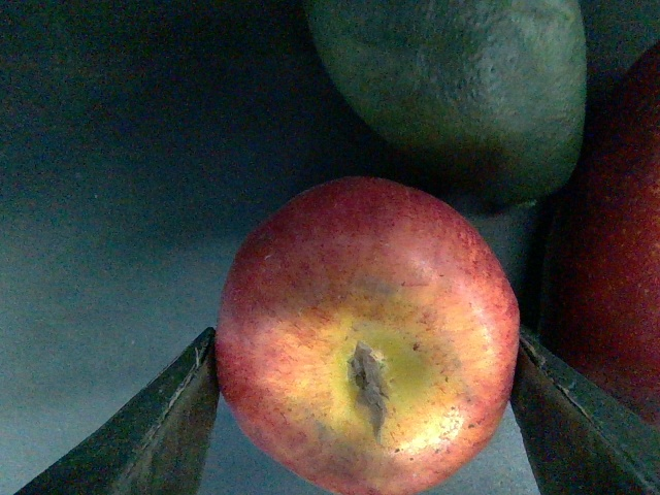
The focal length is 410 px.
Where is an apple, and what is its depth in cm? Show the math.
Pixel: (361, 329)
Endpoints: (220, 316), (515, 359)
Size in pixels = sqrt((515 - 220)^2 + (359 - 316)^2) = 298 px
Real size: about 5.9 cm
Distance = focal length * real size / size in pixels = 410 * 5.9 / 298 = 8.1 cm
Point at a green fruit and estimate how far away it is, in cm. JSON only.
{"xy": [455, 93], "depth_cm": 8.3}
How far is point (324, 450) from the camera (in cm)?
7.8
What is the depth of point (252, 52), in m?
0.128
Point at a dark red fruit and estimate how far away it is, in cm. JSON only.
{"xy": [619, 227], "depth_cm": 8.7}
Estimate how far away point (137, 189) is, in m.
0.135
